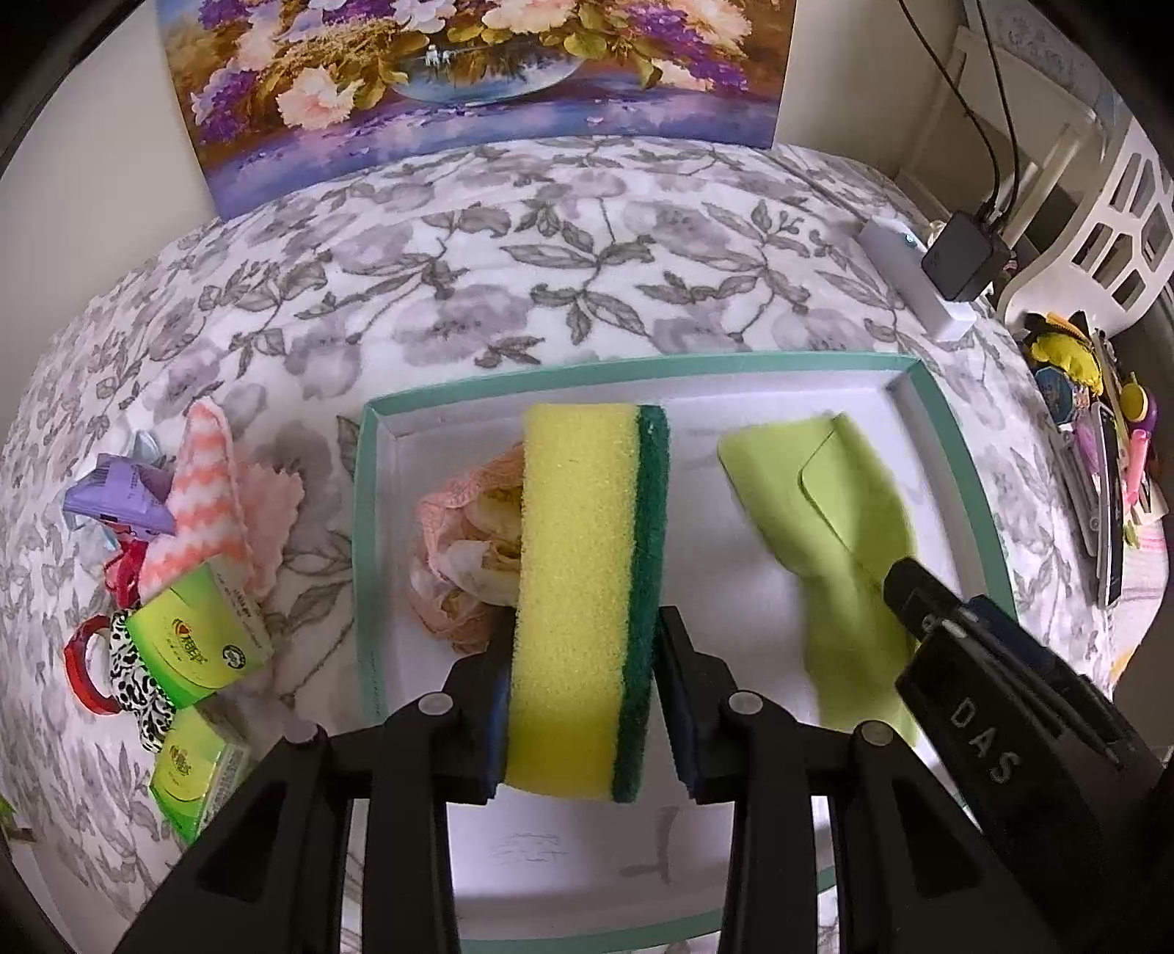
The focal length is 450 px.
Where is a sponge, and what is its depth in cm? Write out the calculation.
Location: (596, 461)
Edges: (519, 597), (657, 605)
Apparent size = sqrt((657 - 519)^2 + (605 - 597)^2) = 138 px
Actual size: about 2.8 cm
Distance = focal length * actual size / apparent size = 450 * 2.8 / 138 = 9.1 cm
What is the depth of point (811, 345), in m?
0.233
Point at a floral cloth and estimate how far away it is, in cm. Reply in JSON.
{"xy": [483, 260], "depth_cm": 24.8}
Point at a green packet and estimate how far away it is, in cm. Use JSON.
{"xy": [226, 637], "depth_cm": 12.9}
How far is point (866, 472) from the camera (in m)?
0.190
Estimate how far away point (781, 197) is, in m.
0.294
